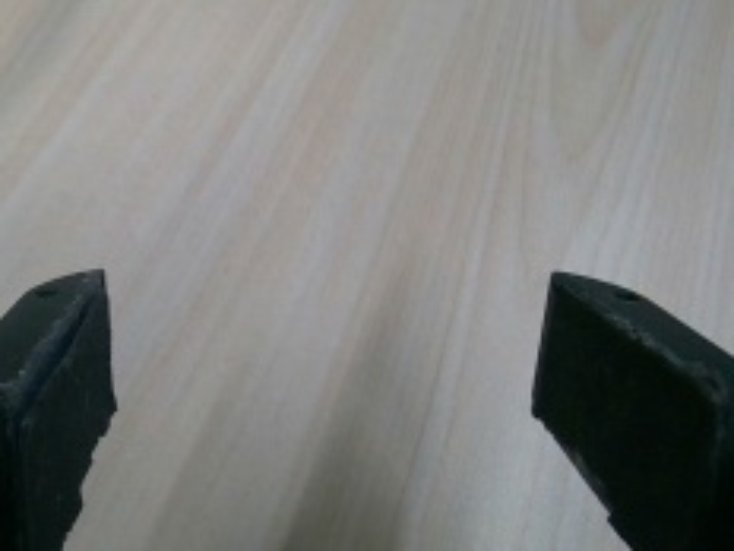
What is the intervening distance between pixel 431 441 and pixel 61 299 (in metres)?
0.085

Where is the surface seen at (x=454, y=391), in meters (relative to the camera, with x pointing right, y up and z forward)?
(0.018, -0.024, 0.148)

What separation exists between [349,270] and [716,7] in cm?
14.6

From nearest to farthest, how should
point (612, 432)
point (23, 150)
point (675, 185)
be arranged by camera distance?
1. point (612, 432)
2. point (23, 150)
3. point (675, 185)

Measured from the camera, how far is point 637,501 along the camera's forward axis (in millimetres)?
84

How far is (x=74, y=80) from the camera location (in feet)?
0.540

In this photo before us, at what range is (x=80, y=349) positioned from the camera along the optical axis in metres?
0.077

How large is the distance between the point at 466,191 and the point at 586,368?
8.5 centimetres

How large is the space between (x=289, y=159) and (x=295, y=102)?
0.70 inches

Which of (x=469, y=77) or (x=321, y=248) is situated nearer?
(x=321, y=248)

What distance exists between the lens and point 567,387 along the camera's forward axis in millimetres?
97

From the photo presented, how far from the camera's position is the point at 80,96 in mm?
163

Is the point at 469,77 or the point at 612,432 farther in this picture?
the point at 469,77

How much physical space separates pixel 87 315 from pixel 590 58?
0.165 metres

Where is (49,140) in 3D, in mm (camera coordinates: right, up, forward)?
(-76, 32, 156)

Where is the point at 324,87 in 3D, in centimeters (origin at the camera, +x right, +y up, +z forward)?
(-1.1, 4.9, 17.8)

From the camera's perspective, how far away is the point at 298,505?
0.429ft

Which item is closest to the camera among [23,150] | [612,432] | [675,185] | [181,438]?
[612,432]

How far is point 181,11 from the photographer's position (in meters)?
0.181

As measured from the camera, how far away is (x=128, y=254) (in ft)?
0.481

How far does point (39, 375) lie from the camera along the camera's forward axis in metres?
0.067

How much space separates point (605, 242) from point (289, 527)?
10.0cm
